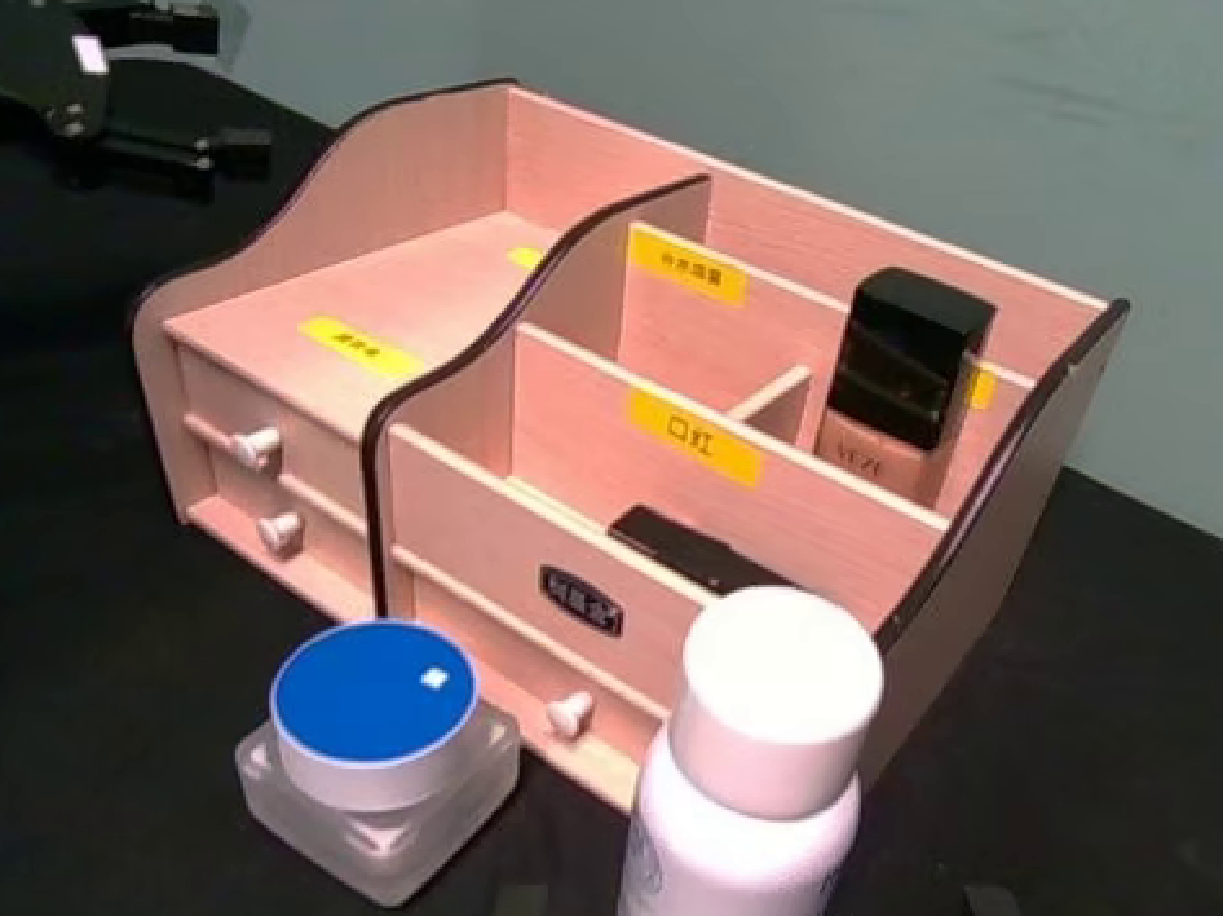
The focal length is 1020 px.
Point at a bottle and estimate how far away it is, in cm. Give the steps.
Pixel: (745, 808)
Edges: (631, 820), (832, 887)
Apparent span = sqrt((832 - 631)^2 + (887 - 820)^2) = 212 px
True span ≈ 3.9 cm
Depth = focal length * true span / apparent span = 1020 * 3.9 / 212 = 18.8 cm
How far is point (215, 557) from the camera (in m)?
0.380
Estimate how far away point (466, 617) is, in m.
0.339
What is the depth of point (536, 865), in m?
0.300
